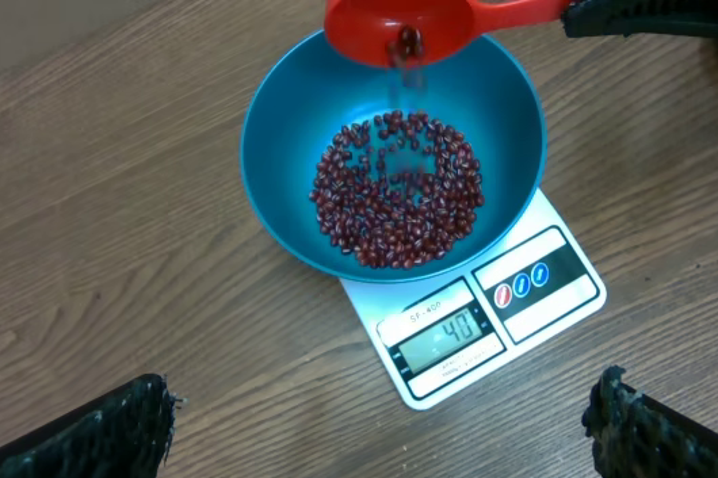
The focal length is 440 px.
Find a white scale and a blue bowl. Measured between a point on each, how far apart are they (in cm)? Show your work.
White scale: pixel (453, 324), depth ≈ 28.9 cm
Blue bowl: pixel (320, 94), depth ≈ 29.0 cm
Gap in the image plane ≈ 17.5 cm
Depth gap = 29.0 - 28.9 = 0.1 cm
Straight-line distance = sqrt(gap in the image plane^2 + depth gap^2) = sqrt(17.5^2 + 0.1^2) = 17.5 cm
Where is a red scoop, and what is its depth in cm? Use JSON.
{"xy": [365, 22], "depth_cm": 18.5}
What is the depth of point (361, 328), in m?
0.311
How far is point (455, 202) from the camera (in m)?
0.286
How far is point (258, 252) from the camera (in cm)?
33.6
